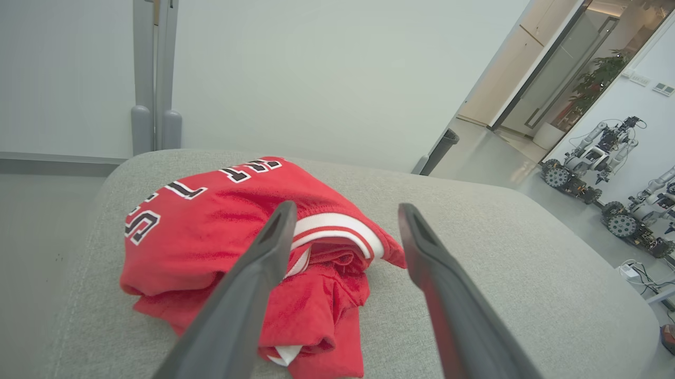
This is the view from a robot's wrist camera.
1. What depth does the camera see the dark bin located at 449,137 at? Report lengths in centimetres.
The dark bin located at 449,137 has a depth from the camera of 119.5 centimetres.
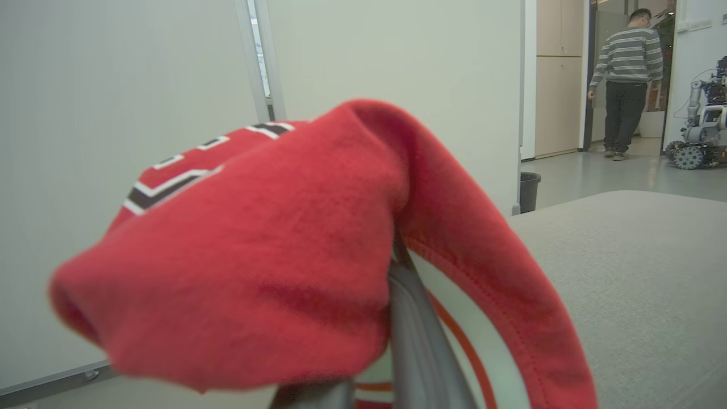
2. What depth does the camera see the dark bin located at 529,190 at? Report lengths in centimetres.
The dark bin located at 529,190 has a depth from the camera of 133.7 centimetres.
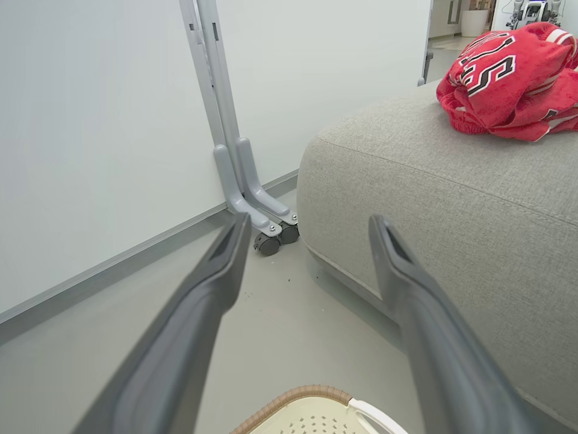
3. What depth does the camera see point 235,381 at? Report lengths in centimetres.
Point 235,381 has a depth from the camera of 49.9 centimetres.
